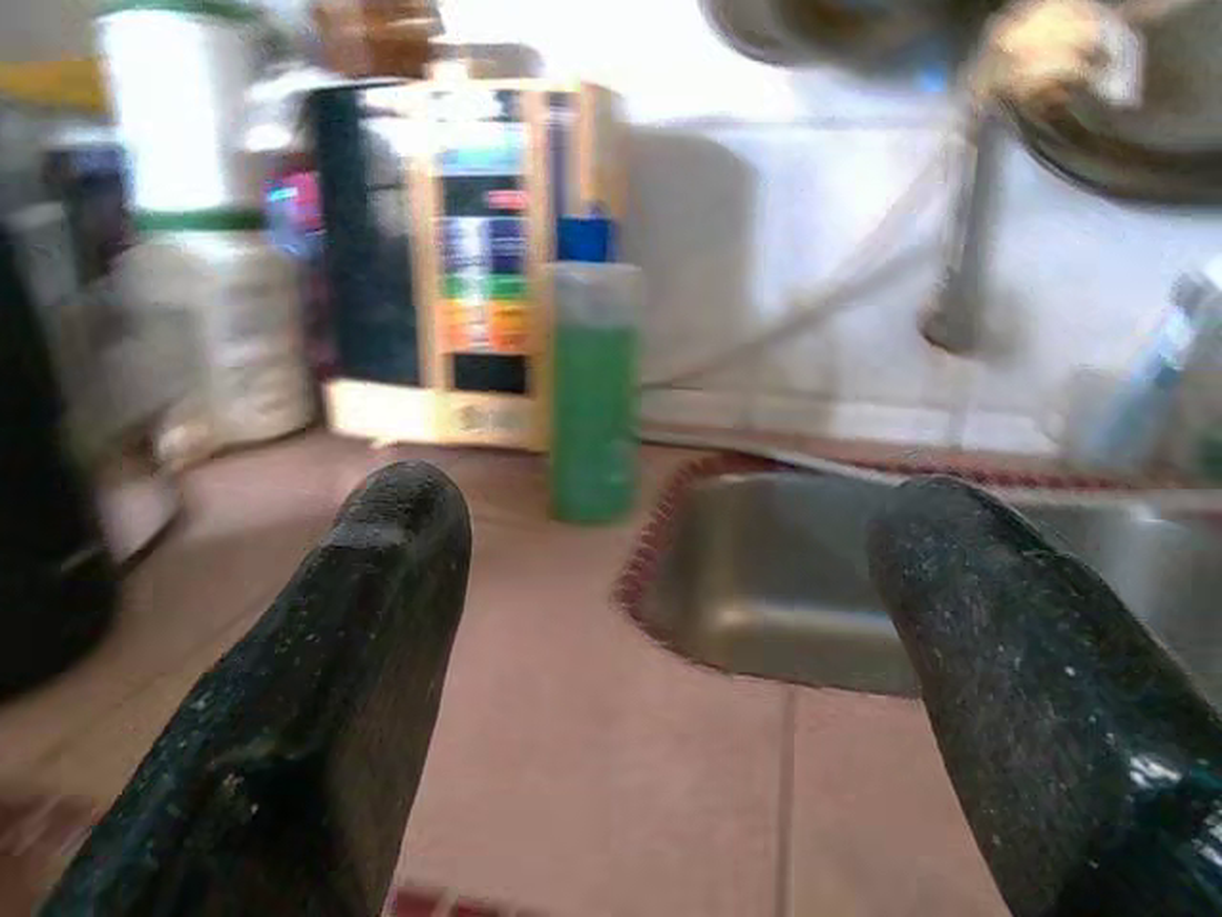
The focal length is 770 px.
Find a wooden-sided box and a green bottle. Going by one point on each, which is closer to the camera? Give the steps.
Wooden-sided box: at (480, 247), depth ≈ 55.4 cm
Green bottle: at (590, 390), depth ≈ 48.7 cm
Comparison: 48.7 < 55.4
Closer to the camera: green bottle
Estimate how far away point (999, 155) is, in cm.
61.6
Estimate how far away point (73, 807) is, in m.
0.282
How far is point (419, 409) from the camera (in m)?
0.607
